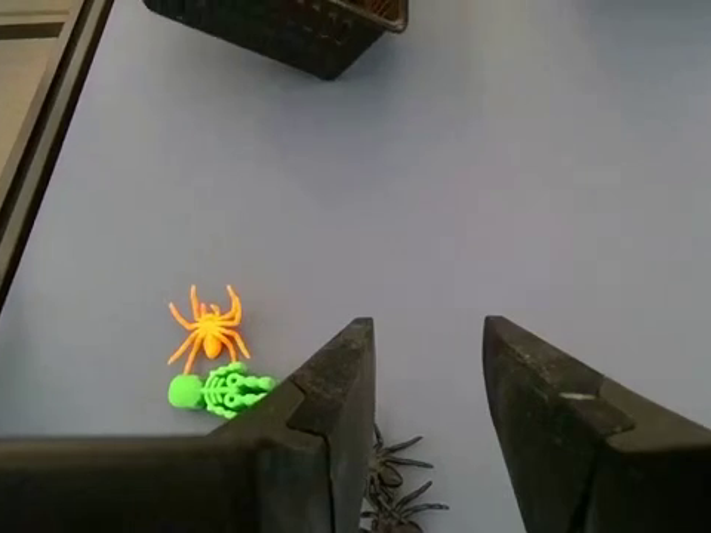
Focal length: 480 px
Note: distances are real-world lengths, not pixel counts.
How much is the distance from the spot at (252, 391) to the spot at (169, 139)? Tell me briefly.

I'd say 131 mm.

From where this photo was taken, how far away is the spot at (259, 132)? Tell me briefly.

It's roughly 225 mm from the lens.

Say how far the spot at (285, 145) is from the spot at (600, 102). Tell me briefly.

roughly 145 mm

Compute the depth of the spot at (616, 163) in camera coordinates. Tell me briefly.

Depth: 197 mm.

